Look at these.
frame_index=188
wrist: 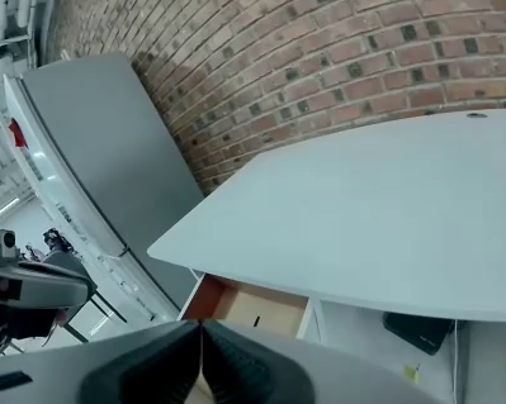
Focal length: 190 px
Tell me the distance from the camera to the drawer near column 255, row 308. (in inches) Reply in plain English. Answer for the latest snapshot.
About 17.4 in.
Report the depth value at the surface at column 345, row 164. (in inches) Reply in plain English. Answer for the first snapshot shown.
About 16.3 in from the camera.
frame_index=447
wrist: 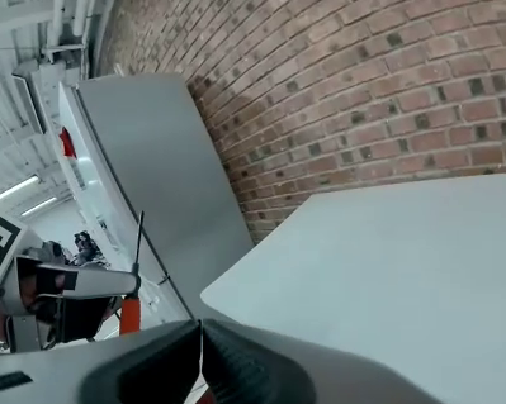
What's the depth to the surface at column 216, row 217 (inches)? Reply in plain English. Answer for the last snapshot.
34.3 in.
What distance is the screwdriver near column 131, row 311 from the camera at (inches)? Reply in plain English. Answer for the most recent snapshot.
Roughly 6.0 in.
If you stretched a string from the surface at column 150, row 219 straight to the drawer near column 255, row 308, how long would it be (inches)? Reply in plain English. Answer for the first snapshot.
Close to 22.3 in.
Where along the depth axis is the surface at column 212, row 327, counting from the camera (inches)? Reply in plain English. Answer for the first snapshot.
The surface at column 212, row 327 sits about 3.5 in away.
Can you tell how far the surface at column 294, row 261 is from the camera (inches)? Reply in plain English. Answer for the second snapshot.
Around 16.3 in.
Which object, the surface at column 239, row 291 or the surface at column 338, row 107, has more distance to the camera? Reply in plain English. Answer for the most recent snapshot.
Farther: the surface at column 338, row 107
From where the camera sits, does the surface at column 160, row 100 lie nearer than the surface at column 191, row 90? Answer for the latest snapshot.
Yep.
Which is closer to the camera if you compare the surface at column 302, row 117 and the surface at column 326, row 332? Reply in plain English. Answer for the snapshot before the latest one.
It's the surface at column 326, row 332.
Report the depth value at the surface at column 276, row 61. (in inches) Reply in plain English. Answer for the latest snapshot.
I'd say 25.8 in.
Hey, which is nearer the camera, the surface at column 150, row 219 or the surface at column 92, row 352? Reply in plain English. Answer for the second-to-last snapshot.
The closer one is the surface at column 92, row 352.
